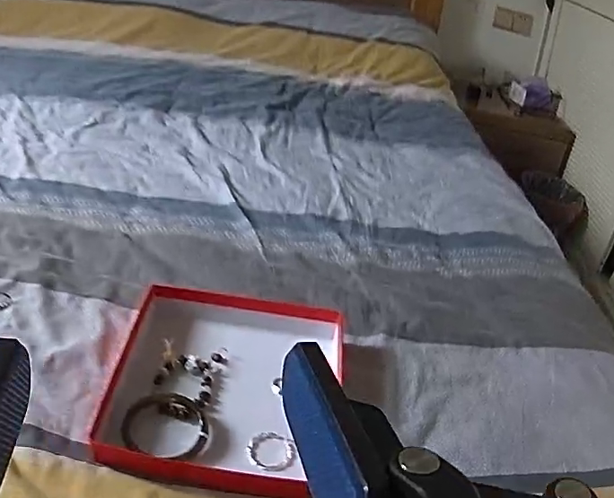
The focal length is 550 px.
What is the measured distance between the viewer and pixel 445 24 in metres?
1.932

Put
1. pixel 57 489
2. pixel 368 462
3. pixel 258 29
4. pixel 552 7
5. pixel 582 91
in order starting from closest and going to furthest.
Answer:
pixel 368 462 → pixel 57 489 → pixel 258 29 → pixel 582 91 → pixel 552 7

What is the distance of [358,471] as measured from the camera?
0.307 ft

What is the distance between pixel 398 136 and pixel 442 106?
1.006ft

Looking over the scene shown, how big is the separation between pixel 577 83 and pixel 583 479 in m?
1.650

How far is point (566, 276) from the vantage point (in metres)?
0.809

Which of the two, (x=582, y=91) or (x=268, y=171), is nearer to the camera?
(x=268, y=171)

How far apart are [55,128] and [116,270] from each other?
0.452m

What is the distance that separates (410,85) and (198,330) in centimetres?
111.5

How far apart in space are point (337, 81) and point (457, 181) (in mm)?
548

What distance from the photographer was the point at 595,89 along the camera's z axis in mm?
1651

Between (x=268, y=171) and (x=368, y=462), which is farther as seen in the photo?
(x=268, y=171)

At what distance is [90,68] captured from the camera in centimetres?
119.3

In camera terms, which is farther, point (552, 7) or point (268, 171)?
point (552, 7)

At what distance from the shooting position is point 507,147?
1783 mm

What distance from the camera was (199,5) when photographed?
151.7 cm

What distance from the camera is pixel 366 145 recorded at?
3.602ft

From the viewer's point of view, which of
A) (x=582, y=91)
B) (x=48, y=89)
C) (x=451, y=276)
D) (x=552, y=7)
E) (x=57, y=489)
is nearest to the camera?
(x=57, y=489)

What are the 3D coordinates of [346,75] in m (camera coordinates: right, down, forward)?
(0.121, -0.459, 1.447)

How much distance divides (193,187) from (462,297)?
0.429 metres

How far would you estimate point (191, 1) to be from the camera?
1.520 metres

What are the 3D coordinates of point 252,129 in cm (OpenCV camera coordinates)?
(-10.1, -22.9, 104.9)

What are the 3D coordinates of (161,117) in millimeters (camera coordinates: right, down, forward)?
(-278, -255, 1026)
